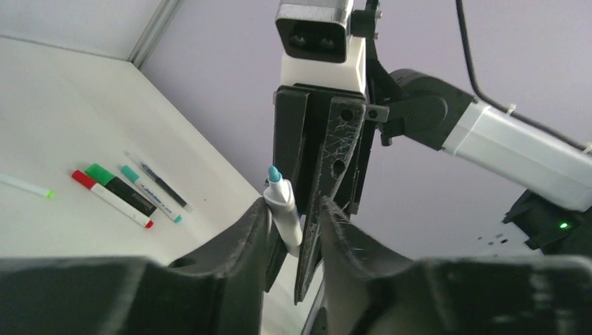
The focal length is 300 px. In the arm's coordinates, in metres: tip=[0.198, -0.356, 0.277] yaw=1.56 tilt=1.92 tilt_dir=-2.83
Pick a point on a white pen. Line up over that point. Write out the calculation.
White pen: at (278, 193)
Spot straight below the gripper: below the picture
Error right in the picture: about -0.014 m
Error up in the picture: about -0.015 m, ignoring height (the point only appears above the landing spot because of the viewpoint)
Picture right, in the arm's axes = (cos(yaw), sin(yaw)) = (cos(1.56), sin(1.56)) = (0.011, 1.000)
Picture up, in the arm's axes = (-sin(yaw), cos(yaw)) = (-1.000, 0.011)
Move = error right * picture right + error up * picture up = -0.014 * (0.011, 1.000) + (-0.015) * (-1.000, 0.011) = (0.015, -0.014) m
New position = tip + move = (0.198, -0.356) + (0.015, -0.014) = (0.213, -0.370) m
Length of the move = sqrt(0.015^2 + (-0.014)^2) = 0.021 m
Lined up before the move (within 0.02 m)? 0.021 >= 0.02, so no
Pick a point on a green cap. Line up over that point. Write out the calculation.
Green cap: at (95, 171)
Spot straight below the gripper: below the picture
Error right in the picture: about -0.154 m
Error up in the picture: about 0.247 m
Picture right, in the arm's axes = (cos(yaw), sin(yaw)) = (cos(1.56), sin(1.56)) = (0.011, 1.000)
Picture up, in the arm's axes = (-sin(yaw), cos(yaw)) = (-1.000, 0.011)
Move = error right * picture right + error up * picture up = -0.154 * (0.011, 1.000) + 0.247 * (-1.000, 0.011) = (-0.249, -0.151) m
New position = tip + move = (0.198, -0.356) + (-0.249, -0.151) = (-0.051, -0.507) m
Length of the move = sqrt((-0.249)^2 + (-0.151)^2) = 0.291 m
Lined up before the move (within 0.02 m)? 0.291 >= 0.02, so no
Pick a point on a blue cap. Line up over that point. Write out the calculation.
Blue cap: at (128, 172)
Spot straight below the gripper: below the picture
Error right in the picture: about -0.125 m
Error up in the picture: about 0.295 m
Picture right, in the arm's axes = (cos(yaw), sin(yaw)) = (cos(1.56), sin(1.56)) = (0.011, 1.000)
Picture up, in the arm's axes = (-sin(yaw), cos(yaw)) = (-1.000, 0.011)
Move = error right * picture right + error up * picture up = -0.125 * (0.011, 1.000) + 0.295 * (-1.000, 0.011) = (-0.296, -0.122) m
New position = tip + move = (0.198, -0.356) + (-0.296, -0.122) = (-0.098, -0.478) m
Length of the move = sqrt((-0.296)^2 + (-0.122)^2) = 0.320 m
Lined up before the move (within 0.02 m)? 0.320 >= 0.02, so no
